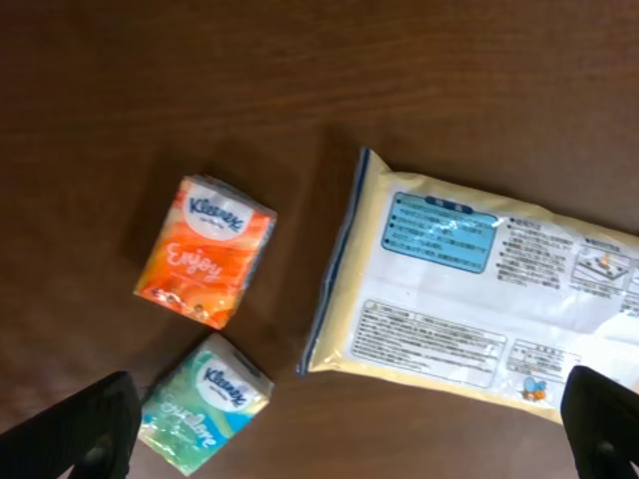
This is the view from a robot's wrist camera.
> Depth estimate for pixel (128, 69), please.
25.5 cm.
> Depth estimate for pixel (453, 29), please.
24.0 cm.
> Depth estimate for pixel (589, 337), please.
23.6 cm.
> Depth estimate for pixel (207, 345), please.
26.0 cm.
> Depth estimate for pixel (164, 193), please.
26.7 cm.
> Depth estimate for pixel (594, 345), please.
23.6 cm.
